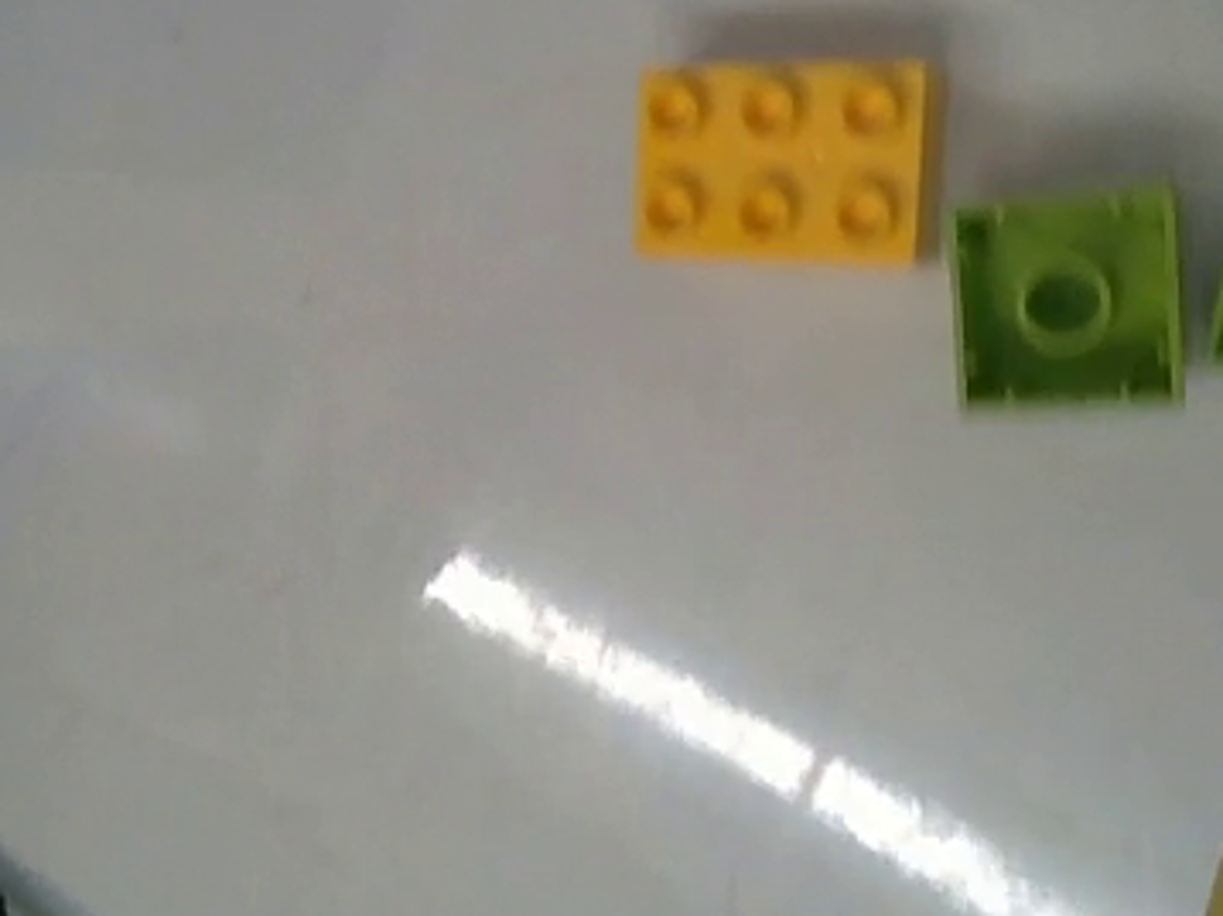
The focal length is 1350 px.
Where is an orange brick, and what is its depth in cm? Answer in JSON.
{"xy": [784, 162], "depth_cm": 21.6}
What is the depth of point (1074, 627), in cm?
22.2
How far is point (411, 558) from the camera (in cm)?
27.6
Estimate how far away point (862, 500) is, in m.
0.235
